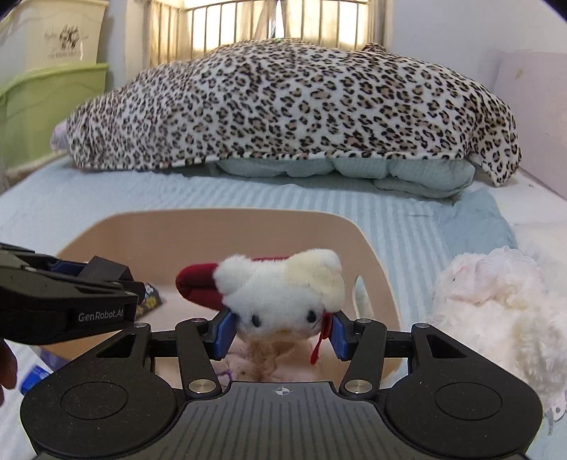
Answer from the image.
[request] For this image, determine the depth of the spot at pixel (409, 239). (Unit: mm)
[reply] 424
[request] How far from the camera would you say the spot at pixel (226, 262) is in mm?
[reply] 127
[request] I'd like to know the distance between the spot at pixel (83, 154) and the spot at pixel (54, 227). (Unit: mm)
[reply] 394
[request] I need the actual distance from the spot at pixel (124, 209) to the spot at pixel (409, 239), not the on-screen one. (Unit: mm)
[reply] 564
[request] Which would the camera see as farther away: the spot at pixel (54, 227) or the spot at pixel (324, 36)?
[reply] spot at pixel (324, 36)
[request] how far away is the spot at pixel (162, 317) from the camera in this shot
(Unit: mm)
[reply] 278
